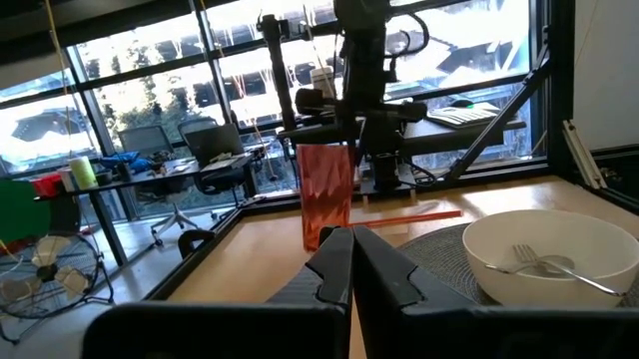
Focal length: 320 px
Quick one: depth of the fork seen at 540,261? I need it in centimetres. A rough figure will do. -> roughly 40 cm
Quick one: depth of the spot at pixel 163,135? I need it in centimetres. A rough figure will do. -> roughly 352 cm
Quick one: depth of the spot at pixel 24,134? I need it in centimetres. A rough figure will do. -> roughly 368 cm
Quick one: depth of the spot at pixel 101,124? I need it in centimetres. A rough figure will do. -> roughly 361 cm
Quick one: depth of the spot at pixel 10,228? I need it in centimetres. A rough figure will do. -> roughly 281 cm
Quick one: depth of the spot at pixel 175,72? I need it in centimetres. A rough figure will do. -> roughly 341 cm
